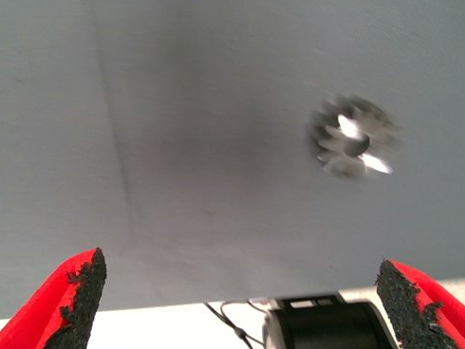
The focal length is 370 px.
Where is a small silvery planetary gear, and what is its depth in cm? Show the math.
Pixel: (355, 131)
Endpoints: (315, 136), (393, 136)
Apparent size = 393 - 315 = 78 px
True size ≈ 4.7 cm
Depth = focal length · true size / apparent size = 370 · 4.7 / 78 = 22.3 cm
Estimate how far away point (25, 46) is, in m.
0.175
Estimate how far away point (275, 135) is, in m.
0.209
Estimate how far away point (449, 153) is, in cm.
22.5
